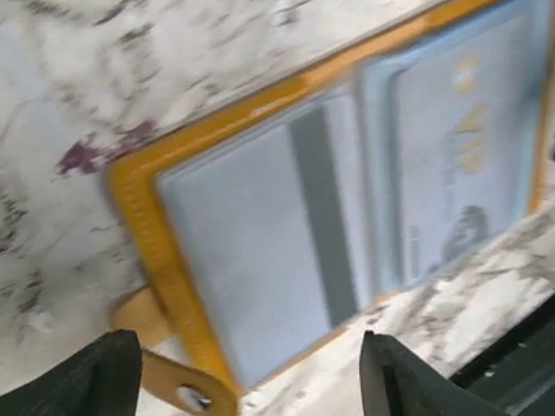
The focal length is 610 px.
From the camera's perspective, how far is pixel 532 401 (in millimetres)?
381

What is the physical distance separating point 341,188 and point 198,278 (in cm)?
5.1

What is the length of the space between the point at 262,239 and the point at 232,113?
3.9 centimetres

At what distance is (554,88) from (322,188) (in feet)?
0.361

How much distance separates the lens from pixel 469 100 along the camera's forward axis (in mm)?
199

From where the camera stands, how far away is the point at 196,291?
0.571ft

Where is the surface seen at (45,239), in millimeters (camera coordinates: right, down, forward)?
(-57, 8, 149)

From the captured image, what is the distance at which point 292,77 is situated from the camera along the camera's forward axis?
0.167 m

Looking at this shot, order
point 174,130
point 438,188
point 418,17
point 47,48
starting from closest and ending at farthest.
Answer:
point 47,48, point 174,130, point 418,17, point 438,188

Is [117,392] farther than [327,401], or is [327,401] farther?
[327,401]

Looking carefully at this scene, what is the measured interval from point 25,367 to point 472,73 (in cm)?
16.0

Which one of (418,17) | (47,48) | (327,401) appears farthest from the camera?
(327,401)

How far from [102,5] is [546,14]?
0.146 metres

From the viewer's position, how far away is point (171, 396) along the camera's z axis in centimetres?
18.0

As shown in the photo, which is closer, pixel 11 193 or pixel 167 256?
pixel 11 193

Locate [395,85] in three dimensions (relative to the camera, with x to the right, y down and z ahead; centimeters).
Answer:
(3.4, -3.5, 17.9)

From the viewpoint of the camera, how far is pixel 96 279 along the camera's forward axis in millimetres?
162

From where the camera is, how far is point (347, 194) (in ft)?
0.615

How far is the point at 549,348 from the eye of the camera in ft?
1.180

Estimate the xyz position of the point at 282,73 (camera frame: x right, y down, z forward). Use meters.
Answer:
(0.001, -0.035, 0.164)

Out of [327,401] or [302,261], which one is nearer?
[302,261]

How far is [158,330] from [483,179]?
12.7 centimetres

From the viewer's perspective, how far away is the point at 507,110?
0.697 ft
